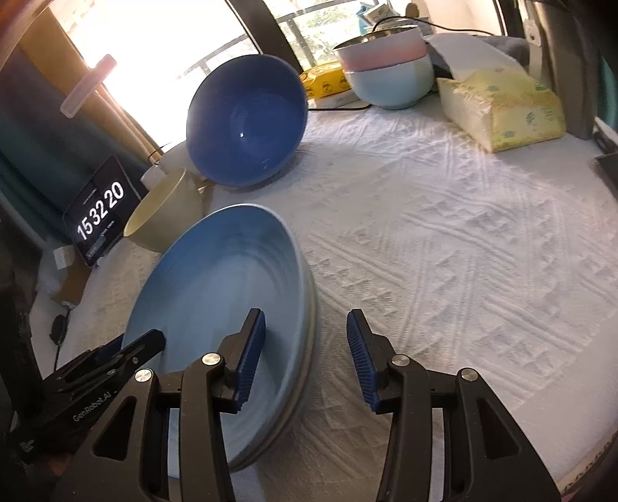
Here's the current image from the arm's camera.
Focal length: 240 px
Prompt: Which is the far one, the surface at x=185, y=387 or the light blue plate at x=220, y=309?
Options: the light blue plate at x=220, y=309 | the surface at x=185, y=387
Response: the light blue plate at x=220, y=309

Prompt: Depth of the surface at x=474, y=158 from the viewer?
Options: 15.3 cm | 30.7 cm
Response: 15.3 cm

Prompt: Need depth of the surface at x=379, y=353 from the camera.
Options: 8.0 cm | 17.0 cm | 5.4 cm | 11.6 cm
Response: 8.0 cm

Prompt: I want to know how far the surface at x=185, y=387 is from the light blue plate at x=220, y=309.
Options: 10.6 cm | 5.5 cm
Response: 10.6 cm

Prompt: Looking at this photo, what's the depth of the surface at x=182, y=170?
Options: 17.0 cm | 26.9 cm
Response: 26.9 cm

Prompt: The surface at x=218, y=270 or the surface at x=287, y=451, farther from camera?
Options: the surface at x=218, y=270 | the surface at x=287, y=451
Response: the surface at x=218, y=270

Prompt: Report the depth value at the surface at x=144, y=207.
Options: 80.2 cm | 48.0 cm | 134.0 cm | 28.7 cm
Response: 28.7 cm

